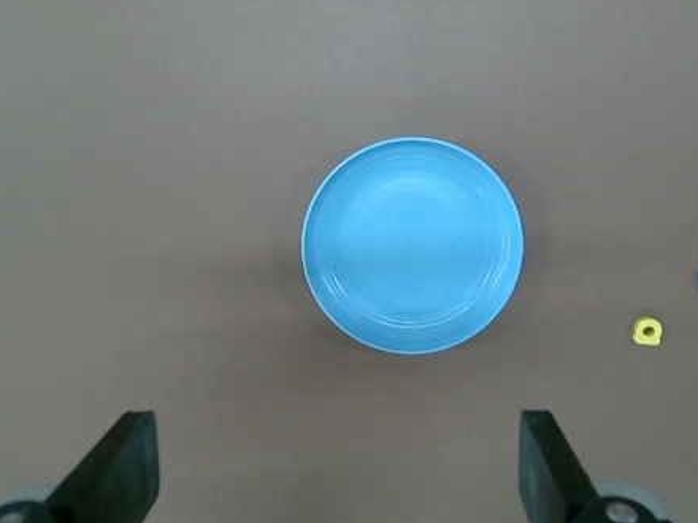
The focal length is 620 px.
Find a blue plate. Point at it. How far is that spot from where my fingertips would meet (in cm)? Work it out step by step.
Where the fingertips would meet: at (340, 424), depth ~ 16.4 cm
Blue plate: at (411, 241), depth ~ 56.7 cm
Forward = object depth - fingertip depth = 56.7 - 16.4 = 40.3 cm
Right of the fingertips ~ 4.0 cm
Down from the fingertips ~ -1.7 cm
Total distance = sqrt(forward**2 + right**2 + down**2) = sqrt(40.3**2 + 4.0**2 + (-1.7)**2) = 40.5 cm
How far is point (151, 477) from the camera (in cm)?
14.9
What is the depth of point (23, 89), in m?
0.56
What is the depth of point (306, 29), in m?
0.55
